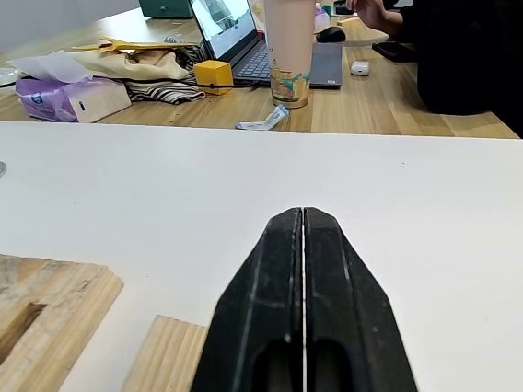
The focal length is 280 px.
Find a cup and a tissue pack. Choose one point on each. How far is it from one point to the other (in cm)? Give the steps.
Cup: at (290, 32), depth ≈ 41.3 cm
Tissue pack: at (63, 99), depth ≈ 40.2 cm
Gap across the image ≈ 34.4 cm
Depth gap = 41.3 - 40.2 = 1.1 cm
Straight-line distance = sqrt(gap across the image^2 + depth gap^2) = sqrt(34.4^2 + 1.1^2) = 34.4 cm
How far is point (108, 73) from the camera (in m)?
0.462
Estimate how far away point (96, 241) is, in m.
0.251
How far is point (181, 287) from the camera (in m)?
0.217
